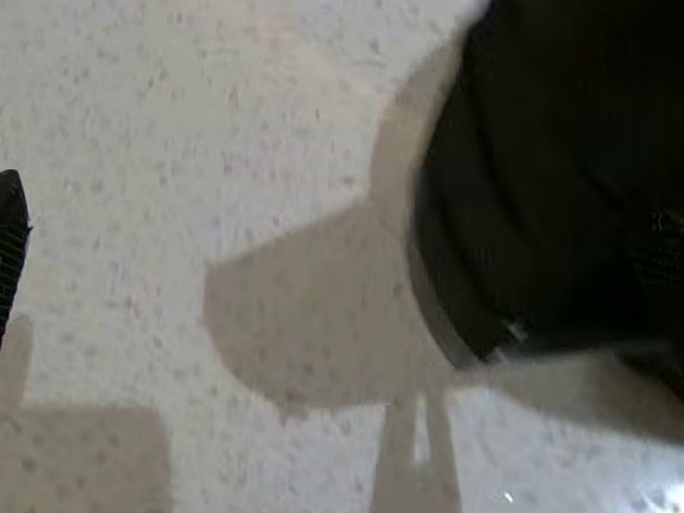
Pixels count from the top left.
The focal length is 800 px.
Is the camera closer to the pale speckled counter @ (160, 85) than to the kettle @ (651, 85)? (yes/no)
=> No
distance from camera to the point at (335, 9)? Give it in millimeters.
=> 261
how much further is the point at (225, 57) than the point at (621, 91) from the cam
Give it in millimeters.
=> 140
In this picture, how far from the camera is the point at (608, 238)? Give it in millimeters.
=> 132
